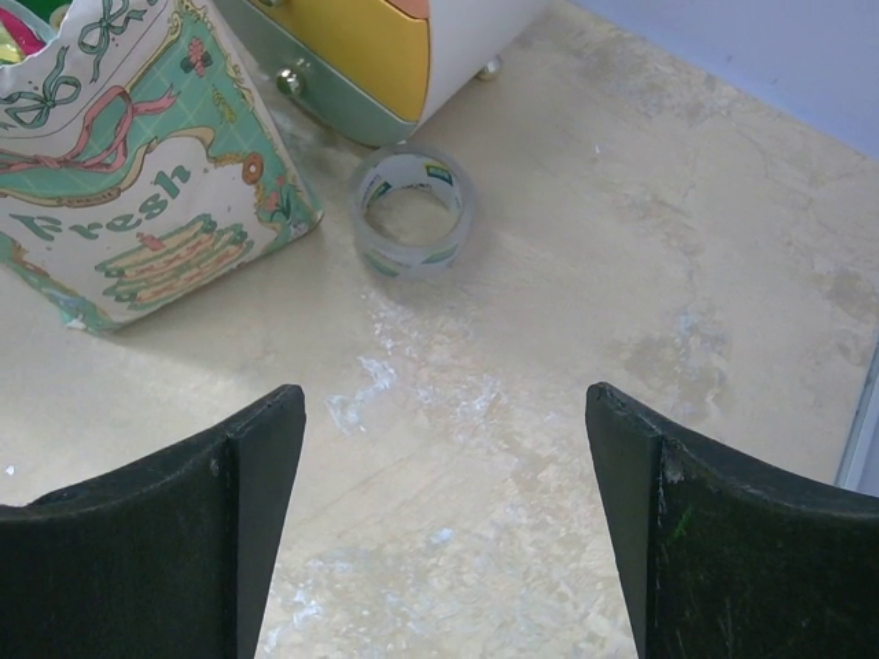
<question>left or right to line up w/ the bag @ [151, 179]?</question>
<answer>Left.</answer>
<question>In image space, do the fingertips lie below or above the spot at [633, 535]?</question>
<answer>Above.</answer>
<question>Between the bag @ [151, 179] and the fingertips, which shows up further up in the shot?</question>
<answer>The bag @ [151, 179].</answer>
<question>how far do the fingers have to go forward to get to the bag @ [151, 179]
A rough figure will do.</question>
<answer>~6 in.</answer>
